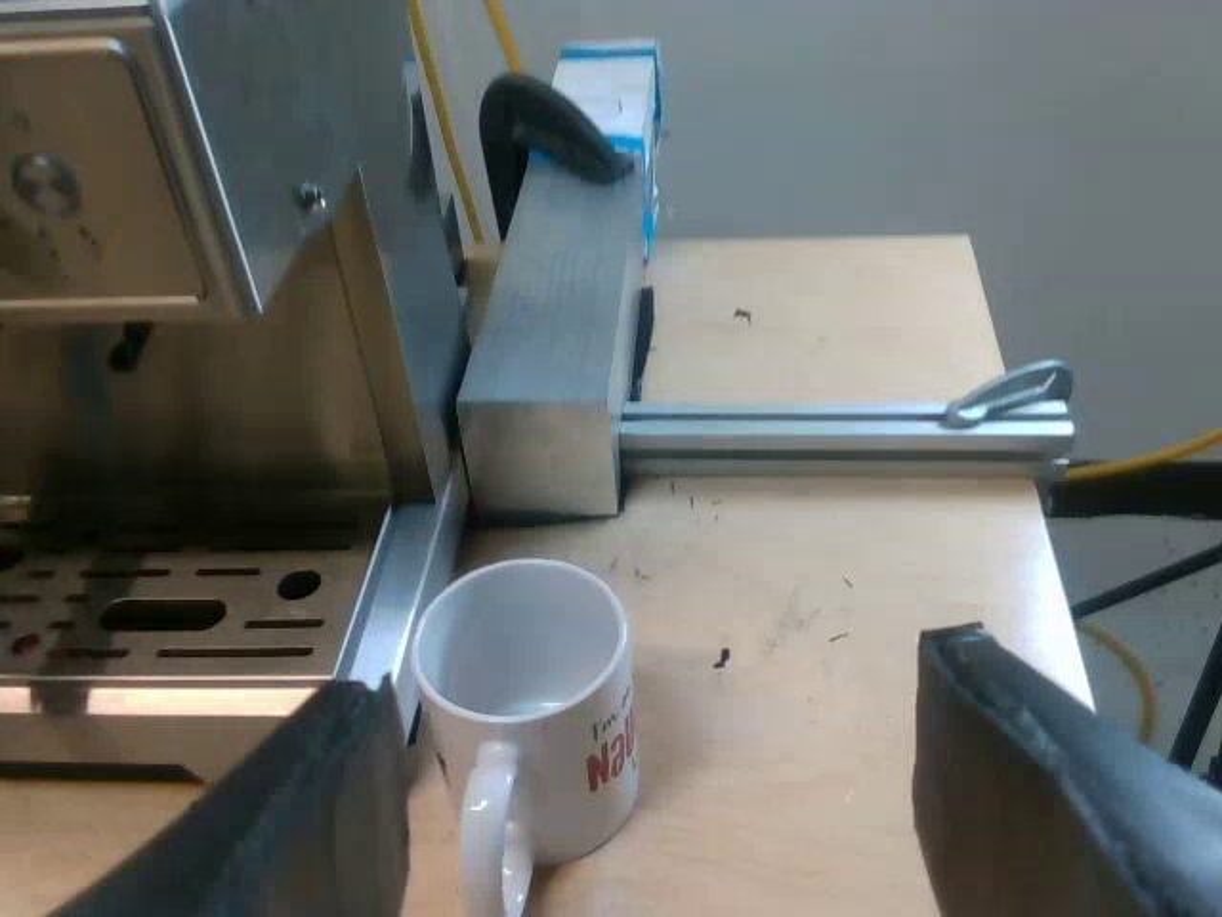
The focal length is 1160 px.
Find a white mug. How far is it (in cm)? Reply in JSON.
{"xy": [526, 692], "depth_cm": 51.2}
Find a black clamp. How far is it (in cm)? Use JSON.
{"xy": [545, 119], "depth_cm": 75.7}
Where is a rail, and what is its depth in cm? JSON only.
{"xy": [841, 440], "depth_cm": 62.2}
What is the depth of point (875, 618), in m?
0.560
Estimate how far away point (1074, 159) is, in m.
1.338
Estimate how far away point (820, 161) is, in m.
1.369
